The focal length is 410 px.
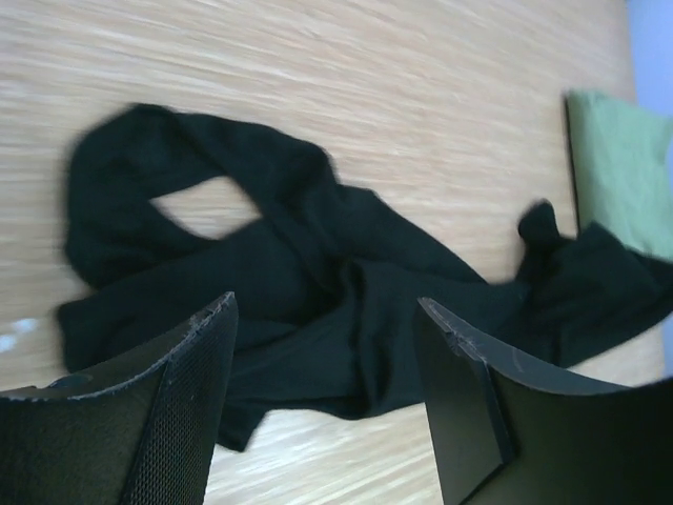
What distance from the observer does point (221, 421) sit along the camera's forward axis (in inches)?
8.86

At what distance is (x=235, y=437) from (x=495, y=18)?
46.7 centimetres

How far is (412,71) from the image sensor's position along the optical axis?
1.161 ft

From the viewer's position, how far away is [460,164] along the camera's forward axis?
0.38m

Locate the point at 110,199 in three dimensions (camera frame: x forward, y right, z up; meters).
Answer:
(0.211, -0.116, 0.028)

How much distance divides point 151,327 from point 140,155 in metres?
0.09

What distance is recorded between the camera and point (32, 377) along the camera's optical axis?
0.19 metres

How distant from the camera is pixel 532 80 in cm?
46.6

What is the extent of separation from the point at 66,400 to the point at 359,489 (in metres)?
0.28

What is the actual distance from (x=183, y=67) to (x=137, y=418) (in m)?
0.23

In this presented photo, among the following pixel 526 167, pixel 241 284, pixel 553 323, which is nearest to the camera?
pixel 241 284

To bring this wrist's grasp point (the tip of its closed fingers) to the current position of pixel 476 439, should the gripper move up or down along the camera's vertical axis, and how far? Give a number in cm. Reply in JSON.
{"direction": "down", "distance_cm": 2.1}

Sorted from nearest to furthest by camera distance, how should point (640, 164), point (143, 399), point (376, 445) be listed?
point (143, 399)
point (376, 445)
point (640, 164)

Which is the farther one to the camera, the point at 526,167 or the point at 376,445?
the point at 526,167

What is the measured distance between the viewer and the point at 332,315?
0.856ft

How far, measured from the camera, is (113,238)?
21.0 cm

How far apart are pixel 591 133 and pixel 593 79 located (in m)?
0.14

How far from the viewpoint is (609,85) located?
0.59 m

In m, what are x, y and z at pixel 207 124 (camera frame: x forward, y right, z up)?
(0.242, -0.076, 0.076)

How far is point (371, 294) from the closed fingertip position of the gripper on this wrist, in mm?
131

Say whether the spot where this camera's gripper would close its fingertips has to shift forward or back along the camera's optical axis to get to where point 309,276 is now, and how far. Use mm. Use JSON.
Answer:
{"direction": "forward", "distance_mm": 113}

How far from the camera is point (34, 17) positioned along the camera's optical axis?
0.20 meters

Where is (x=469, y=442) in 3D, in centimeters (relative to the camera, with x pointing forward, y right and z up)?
(9.1, 2.9, -4.2)

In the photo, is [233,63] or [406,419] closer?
[233,63]

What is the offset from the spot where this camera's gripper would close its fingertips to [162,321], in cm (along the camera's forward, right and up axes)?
(5.8, -8.5, -1.5)

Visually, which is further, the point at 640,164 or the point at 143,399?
the point at 640,164

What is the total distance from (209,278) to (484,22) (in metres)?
0.39
